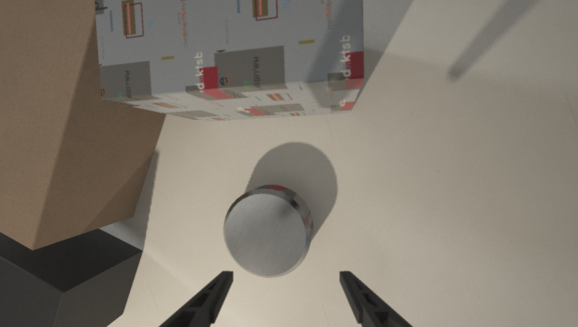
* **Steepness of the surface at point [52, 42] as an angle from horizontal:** 0°
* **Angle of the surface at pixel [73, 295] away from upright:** 0°
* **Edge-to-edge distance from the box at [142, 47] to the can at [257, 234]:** 7cm
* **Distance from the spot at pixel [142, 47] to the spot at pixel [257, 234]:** 17cm
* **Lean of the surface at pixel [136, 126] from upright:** 0°
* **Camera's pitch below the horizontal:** 79°
